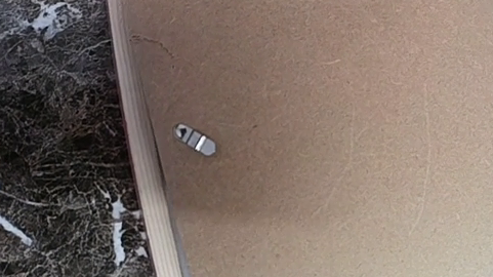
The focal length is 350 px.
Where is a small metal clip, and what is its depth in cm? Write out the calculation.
Pixel: (189, 135)
Opposite edges: (174, 127), (215, 152)
Apparent size = sqrt((215 - 174)^2 + (152 - 127)^2) = 48 px
Actual size: about 2.5 cm
Distance from the camera = focal length * actual size / apparent size = 350 * 2.5 / 48 = 18.2 cm
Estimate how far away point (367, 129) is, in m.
0.17
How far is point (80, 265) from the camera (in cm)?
19.1
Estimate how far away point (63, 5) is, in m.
0.21
